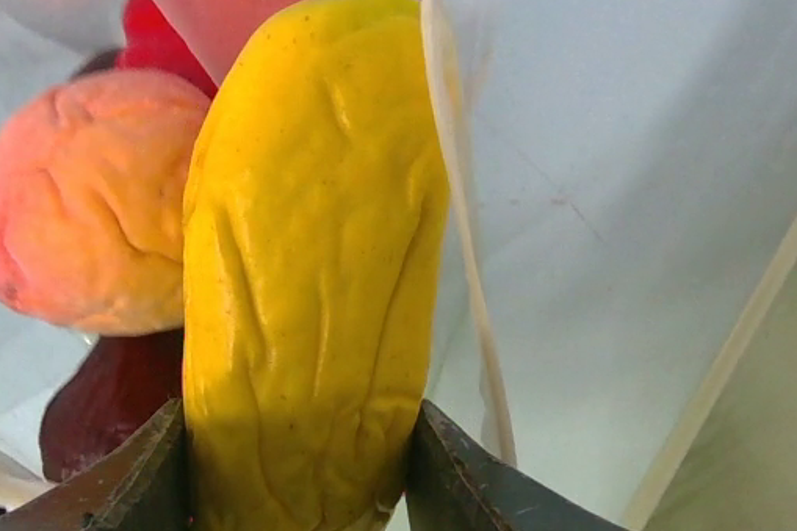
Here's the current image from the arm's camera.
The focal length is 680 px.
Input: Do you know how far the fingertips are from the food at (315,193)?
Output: 6.0 centimeters.
